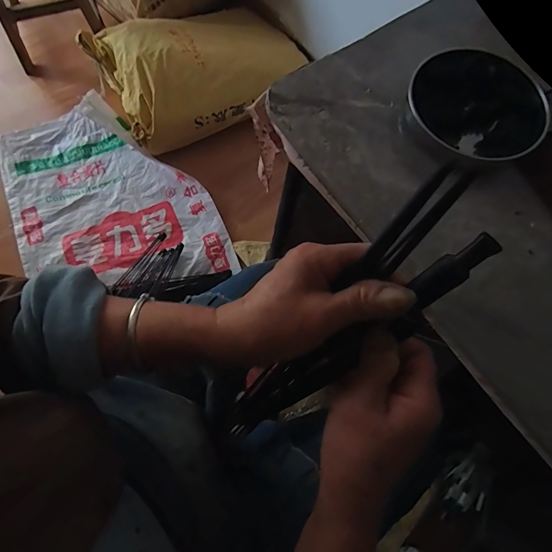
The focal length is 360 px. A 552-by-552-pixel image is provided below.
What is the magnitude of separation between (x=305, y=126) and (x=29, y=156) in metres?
1.279

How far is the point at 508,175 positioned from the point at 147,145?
3.606ft

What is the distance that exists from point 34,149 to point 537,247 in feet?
4.926

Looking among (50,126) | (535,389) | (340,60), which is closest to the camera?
(535,389)

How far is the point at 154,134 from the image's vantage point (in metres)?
1.167

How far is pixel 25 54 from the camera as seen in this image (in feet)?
4.399

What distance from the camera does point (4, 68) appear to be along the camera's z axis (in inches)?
53.39

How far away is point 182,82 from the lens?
1135 mm

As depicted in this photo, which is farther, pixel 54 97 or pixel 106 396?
pixel 54 97

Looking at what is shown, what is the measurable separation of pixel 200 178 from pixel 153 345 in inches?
45.20

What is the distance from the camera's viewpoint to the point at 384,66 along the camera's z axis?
441 millimetres

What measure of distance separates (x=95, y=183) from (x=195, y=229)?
401mm

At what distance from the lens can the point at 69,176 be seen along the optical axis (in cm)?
123.0

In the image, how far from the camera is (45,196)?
3.902 feet

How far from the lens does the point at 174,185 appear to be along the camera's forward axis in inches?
48.66

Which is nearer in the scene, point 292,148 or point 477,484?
point 292,148

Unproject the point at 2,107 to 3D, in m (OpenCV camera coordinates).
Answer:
(-1.060, -0.651, 1.322)

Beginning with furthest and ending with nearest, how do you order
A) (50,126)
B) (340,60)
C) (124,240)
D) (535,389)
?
(50,126), (124,240), (340,60), (535,389)

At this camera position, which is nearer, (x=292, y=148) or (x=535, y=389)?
(x=535, y=389)

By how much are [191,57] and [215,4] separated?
534 mm

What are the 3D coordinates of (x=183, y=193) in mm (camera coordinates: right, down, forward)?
(-328, -288, 1231)

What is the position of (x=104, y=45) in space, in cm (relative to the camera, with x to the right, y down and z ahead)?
(-58.1, -77.5, 117.7)

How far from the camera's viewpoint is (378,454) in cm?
21.1
